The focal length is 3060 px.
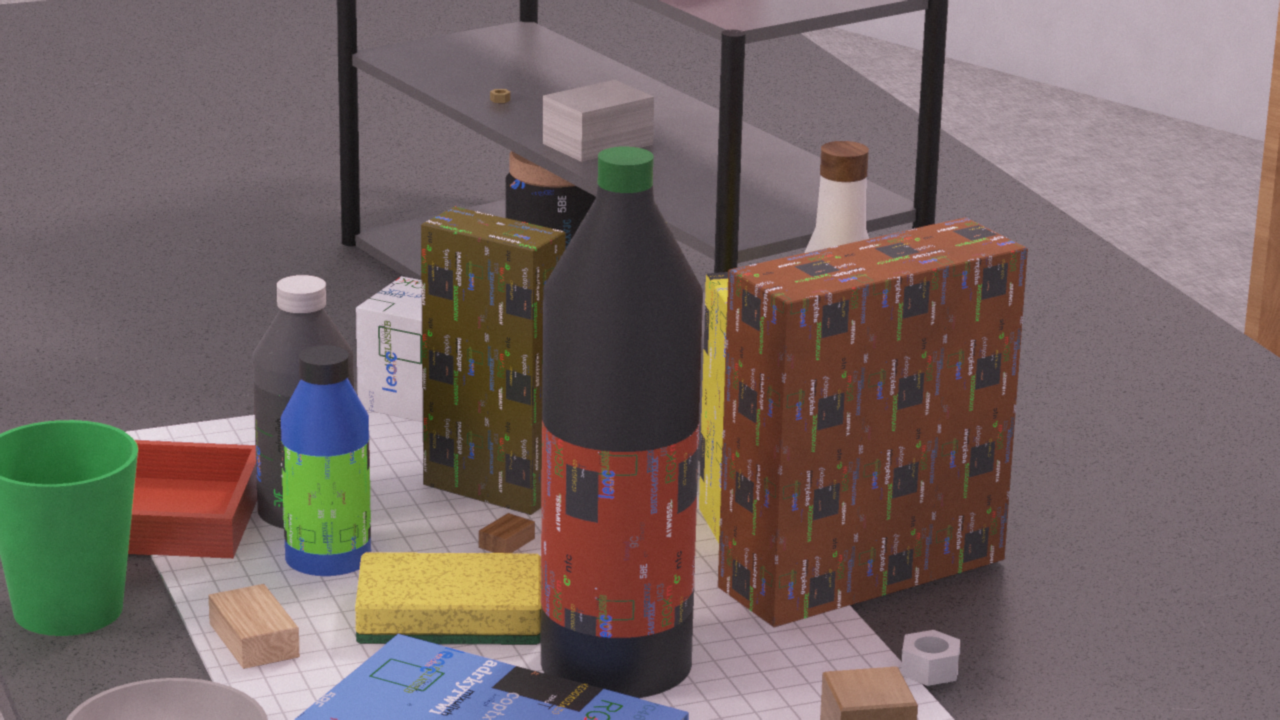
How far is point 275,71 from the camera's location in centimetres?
278.0

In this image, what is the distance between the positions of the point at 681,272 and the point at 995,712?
31.4cm

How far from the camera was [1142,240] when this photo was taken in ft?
15.050

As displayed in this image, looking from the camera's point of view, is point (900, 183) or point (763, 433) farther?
point (900, 183)

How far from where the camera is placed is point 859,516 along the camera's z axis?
5.979ft

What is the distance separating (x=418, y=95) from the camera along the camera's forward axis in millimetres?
2242

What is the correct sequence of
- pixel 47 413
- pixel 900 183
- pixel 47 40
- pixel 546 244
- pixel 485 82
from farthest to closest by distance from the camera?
pixel 47 40
pixel 900 183
pixel 485 82
pixel 47 413
pixel 546 244

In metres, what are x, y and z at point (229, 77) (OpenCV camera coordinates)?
(-0.371, -0.255, 2.762)

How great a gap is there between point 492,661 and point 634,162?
0.307 metres

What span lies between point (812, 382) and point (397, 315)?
0.392 m

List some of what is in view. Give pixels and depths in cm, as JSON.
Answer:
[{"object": "block", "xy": [507, 534], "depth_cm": 189.7}, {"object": "sponge", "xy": [449, 598], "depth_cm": 178.8}]

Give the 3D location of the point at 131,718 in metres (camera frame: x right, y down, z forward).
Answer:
(-0.281, 0.198, 1.688)

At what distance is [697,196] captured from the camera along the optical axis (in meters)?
2.045

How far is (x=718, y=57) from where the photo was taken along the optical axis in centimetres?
284.5

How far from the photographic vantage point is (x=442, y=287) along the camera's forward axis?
192.2 cm

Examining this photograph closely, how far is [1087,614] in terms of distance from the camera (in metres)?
1.847

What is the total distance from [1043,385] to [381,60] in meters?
0.556

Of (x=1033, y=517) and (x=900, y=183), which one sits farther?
(x=900, y=183)
